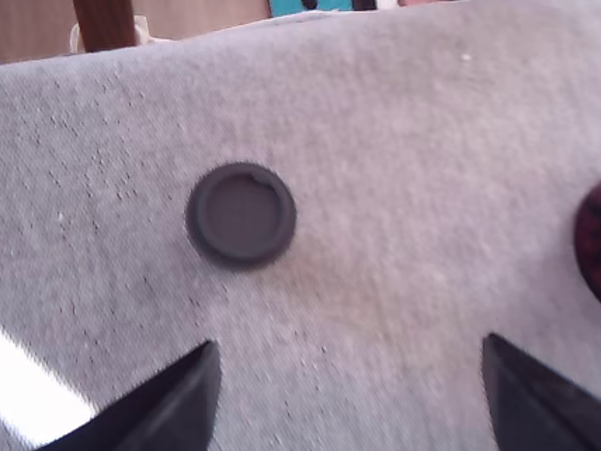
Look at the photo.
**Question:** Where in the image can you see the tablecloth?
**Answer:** (431,155)

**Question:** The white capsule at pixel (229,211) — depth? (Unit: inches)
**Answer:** I don't see the white capsule anywhere in the frame.

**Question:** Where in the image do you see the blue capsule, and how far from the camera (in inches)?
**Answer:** I don't see any blue capsule in this image.

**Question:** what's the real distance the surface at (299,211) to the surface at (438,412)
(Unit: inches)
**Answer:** Around 3.7 in, point to point.

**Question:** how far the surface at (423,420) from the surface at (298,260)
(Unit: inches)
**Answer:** Close to 3.0 in.

